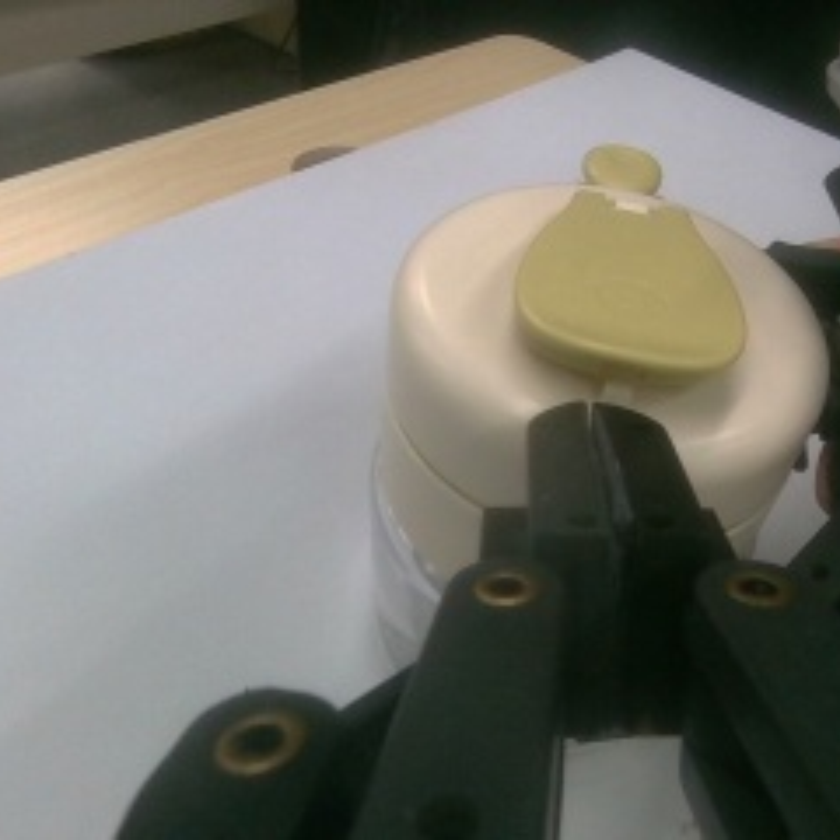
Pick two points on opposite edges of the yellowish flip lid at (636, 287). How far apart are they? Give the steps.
Real span ≈ 2.9 cm
Endpoints: (516, 287), (736, 287)
Span in pixels = 736 - 516 = 220 px
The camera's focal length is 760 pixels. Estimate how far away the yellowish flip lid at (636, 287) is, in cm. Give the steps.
Distance = focal length · real span / span in pixels = 760 · 2.9 / 220 = 10.0 cm
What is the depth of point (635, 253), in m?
0.103
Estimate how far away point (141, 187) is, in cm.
37.5
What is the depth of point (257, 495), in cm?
23.3
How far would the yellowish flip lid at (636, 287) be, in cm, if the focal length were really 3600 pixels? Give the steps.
Distance = focal length · real span / span in pixels = 3600 · 2.9 / 220 = 47.5 cm
